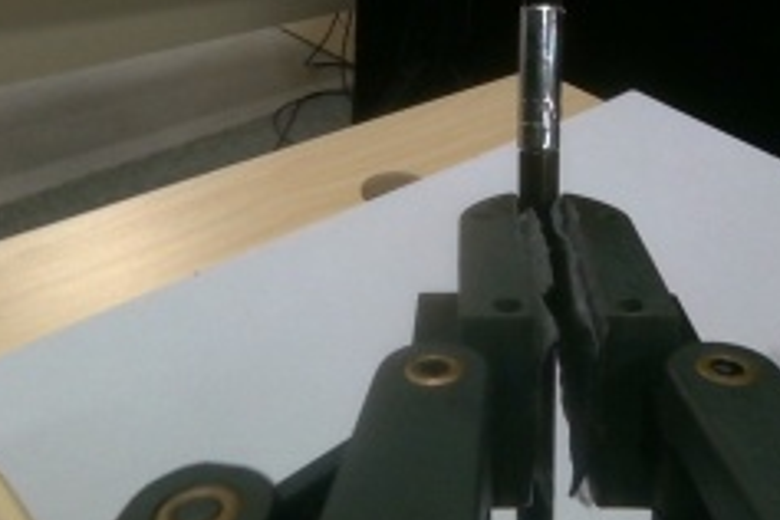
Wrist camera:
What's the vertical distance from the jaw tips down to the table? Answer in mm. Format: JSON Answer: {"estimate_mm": 165}
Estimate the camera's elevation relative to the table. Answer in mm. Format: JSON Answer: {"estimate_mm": 233}
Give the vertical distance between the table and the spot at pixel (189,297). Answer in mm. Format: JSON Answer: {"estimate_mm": 0}
